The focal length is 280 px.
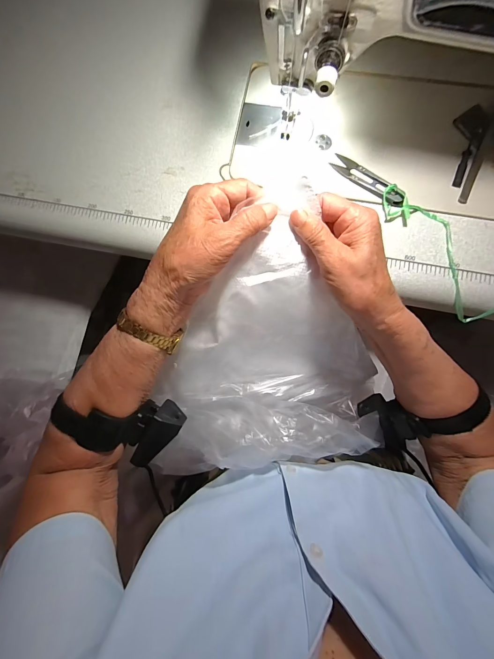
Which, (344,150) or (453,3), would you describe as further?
(344,150)

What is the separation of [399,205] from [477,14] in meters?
0.156

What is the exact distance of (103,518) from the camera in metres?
0.238

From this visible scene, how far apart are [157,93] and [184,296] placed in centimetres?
33.5

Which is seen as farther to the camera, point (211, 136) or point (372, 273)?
point (211, 136)

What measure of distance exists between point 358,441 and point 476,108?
41.6cm

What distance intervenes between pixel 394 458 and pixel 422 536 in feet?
0.626

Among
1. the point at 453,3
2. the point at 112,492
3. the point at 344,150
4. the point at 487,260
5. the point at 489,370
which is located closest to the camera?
the point at 453,3

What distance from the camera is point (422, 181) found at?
33.9 centimetres

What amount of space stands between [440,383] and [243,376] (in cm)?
19.3

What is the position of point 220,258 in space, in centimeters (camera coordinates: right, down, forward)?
(-2.0, -5.4, 21.0)

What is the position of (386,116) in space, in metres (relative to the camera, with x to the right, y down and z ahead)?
(0.177, -0.270, 0.351)

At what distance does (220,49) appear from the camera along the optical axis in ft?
1.231

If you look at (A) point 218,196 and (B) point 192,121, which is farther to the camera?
(B) point 192,121

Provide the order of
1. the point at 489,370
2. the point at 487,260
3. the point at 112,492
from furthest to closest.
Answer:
the point at 489,370, the point at 487,260, the point at 112,492

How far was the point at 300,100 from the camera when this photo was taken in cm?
35.2

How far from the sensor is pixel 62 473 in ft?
0.770

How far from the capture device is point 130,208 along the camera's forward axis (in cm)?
35.3

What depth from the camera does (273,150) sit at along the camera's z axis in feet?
1.171

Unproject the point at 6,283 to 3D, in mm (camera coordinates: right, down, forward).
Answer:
(-527, -100, 607)

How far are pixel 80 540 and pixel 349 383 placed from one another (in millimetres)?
294

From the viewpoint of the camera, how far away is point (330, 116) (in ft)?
1.153

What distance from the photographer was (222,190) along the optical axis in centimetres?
21.9
